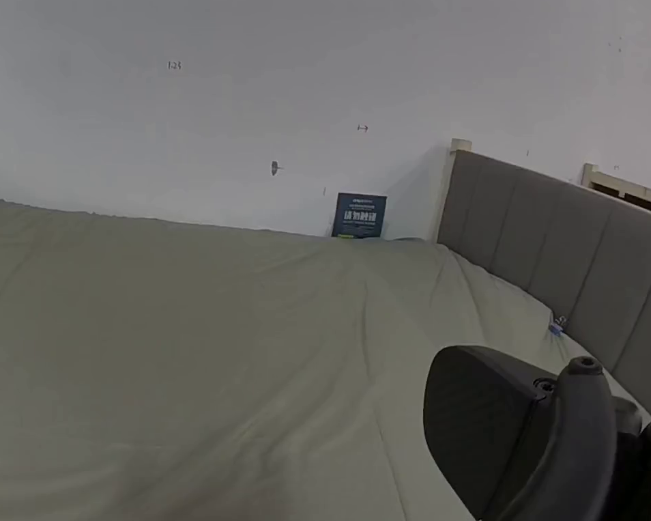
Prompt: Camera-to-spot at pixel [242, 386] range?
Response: 53.8 cm

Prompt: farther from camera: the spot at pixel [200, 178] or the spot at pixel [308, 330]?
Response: The spot at pixel [200, 178]

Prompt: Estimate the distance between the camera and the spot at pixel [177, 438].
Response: 42.4 cm

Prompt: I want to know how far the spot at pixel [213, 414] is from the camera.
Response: 47.8 cm

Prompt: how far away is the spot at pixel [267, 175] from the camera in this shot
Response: 119.1 cm

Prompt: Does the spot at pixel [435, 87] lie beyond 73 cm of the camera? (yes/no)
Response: Yes

